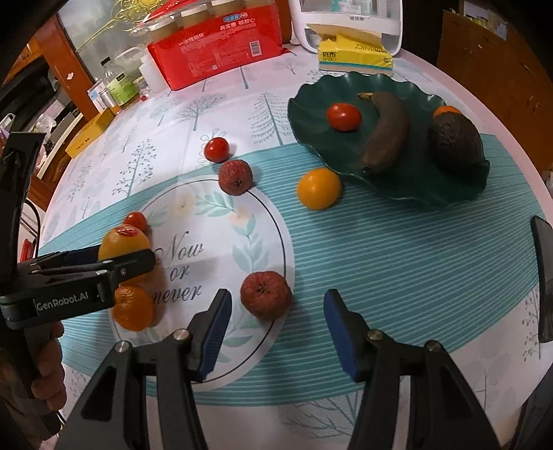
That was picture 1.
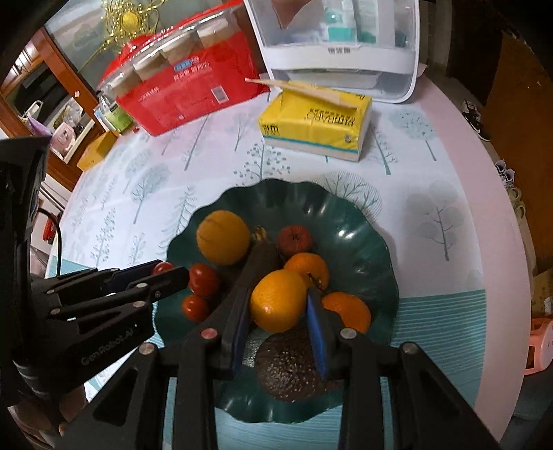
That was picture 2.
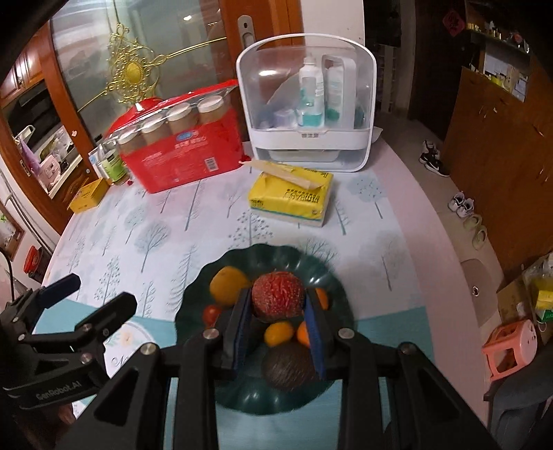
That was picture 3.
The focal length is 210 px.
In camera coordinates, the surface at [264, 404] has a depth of 19.3cm.
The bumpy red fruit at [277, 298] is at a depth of 10.6cm.
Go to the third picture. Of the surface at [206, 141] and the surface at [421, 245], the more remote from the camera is the surface at [206, 141].
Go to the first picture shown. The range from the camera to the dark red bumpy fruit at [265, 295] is 12.0cm.
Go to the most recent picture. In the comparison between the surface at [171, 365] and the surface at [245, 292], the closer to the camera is the surface at [171, 365].
